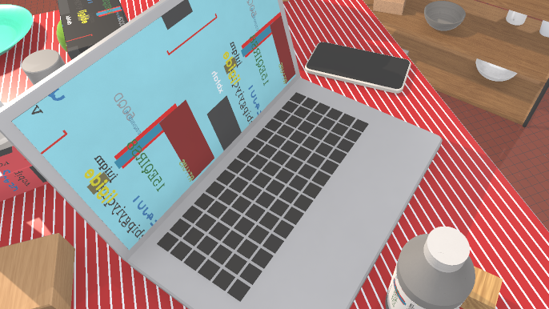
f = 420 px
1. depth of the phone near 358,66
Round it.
approx. 24 in
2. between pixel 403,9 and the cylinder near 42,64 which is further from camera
pixel 403,9
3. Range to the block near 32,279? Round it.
approx. 16 in
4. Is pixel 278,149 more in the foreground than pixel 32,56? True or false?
true
